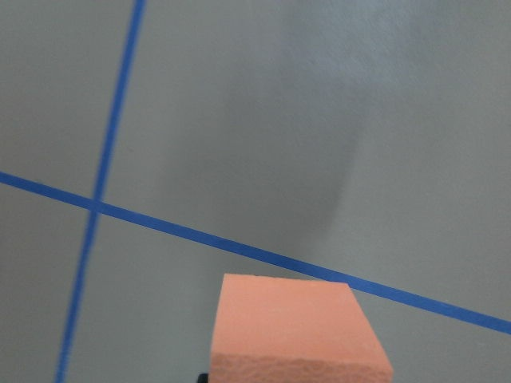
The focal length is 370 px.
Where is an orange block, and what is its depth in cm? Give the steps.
Location: (284, 330)
Endpoints: (215, 328), (371, 328)
Size in the image = 371 - 215 = 156 px
Real size ≈ 5.4 cm
Depth = focal length × real size / size in the image = 370 × 5.4 / 156 = 12.8 cm
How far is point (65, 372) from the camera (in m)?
0.34
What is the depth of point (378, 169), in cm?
29.9
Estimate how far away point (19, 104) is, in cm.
33.6
